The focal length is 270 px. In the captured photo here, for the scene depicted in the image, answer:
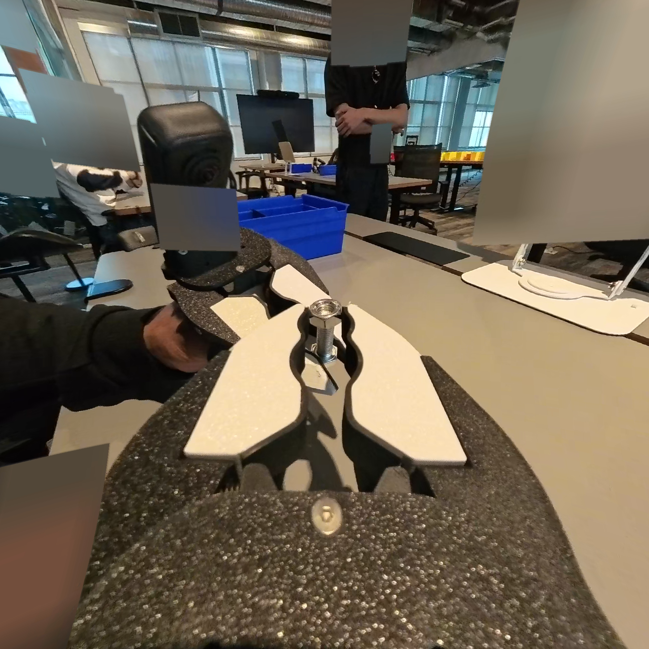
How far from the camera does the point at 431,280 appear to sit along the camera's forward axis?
48.7 cm

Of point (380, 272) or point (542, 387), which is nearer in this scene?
point (542, 387)

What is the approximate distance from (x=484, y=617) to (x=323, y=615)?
2.2 centimetres

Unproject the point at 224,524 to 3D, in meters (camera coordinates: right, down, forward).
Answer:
(-0.017, 0.035, 0.047)

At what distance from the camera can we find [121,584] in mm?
41

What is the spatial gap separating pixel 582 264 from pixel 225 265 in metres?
3.465

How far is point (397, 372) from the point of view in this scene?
0.084 metres

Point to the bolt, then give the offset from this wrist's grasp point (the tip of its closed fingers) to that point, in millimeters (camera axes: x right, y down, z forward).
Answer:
(325, 339), offset (1, 19, 11)

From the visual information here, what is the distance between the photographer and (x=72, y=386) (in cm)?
25.8

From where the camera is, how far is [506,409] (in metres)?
0.248

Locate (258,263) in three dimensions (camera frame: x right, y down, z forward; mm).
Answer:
(-47, -43, 194)

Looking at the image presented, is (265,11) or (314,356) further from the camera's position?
(265,11)

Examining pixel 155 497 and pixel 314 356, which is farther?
pixel 314 356

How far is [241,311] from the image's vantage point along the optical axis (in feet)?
0.565

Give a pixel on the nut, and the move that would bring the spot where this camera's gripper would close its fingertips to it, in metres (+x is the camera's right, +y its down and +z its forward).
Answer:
[325, 312], offset (0.001, 0.005, -0.001)

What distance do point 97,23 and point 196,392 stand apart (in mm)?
7375

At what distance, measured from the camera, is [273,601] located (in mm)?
39

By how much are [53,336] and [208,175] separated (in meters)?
0.240

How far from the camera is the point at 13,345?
0.253m

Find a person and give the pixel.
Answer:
(365, 140)
